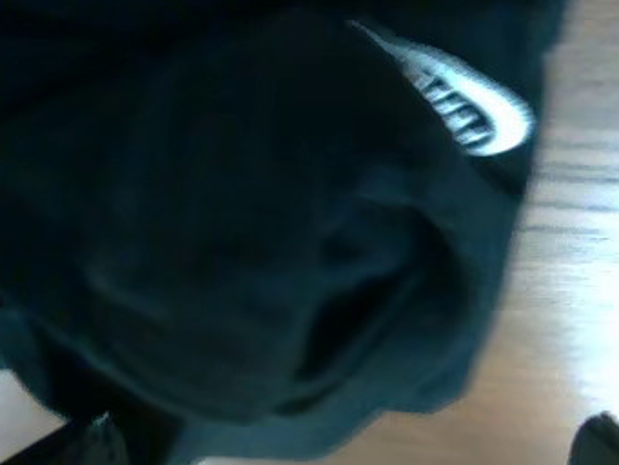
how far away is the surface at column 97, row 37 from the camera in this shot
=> 16.3 centimetres
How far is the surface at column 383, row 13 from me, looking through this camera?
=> 14.4 centimetres
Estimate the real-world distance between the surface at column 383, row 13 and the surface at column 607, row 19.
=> 5.9 centimetres
